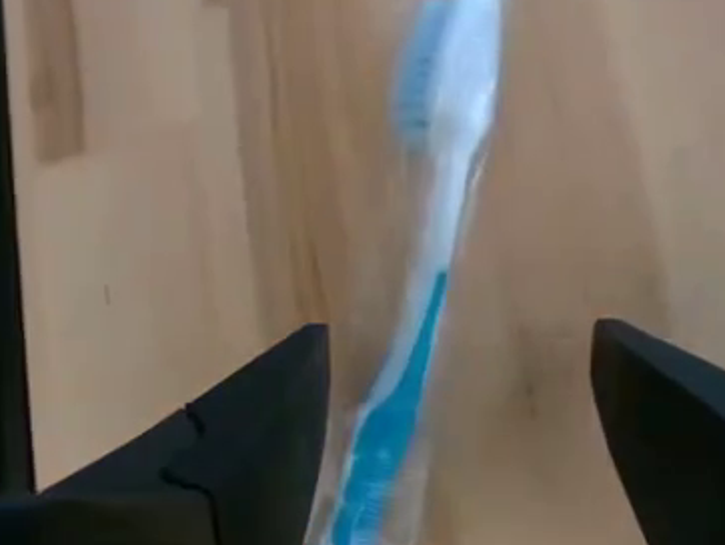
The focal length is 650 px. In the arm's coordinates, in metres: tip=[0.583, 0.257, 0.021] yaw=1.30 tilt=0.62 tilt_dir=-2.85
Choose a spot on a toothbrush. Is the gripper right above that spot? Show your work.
Toothbrush: pixel (447, 63)
Going straight down, the gripper lands at: (491, 352)
Gap right in the picture ~ -0.007 m
Gap up in the picture ~ 0.056 m
Picture right, in the arm's axes = (cos(yaw), sin(yaw)) = (cos(1.30), sin(1.30)) = (0.267, 0.964)
Picture up, in the arm's axes = (-sin(yaw), cos(yaw)) = (-0.964, 0.267)
Move = gap right * picture right + gap up * picture up = -0.007 * (0.267, 0.964) + 0.056 * (-0.964, 0.267) = (-0.056, 0.008) m
Goal = tip + move = (0.583, 0.257) + (-0.056, 0.008) = (0.527, 0.265) m
Distance to move = sqrt((-0.056)**2 + 0.008**2) = 0.057 m
Lined up (within 0.02 m)? 0.057 >= 0.02, so no
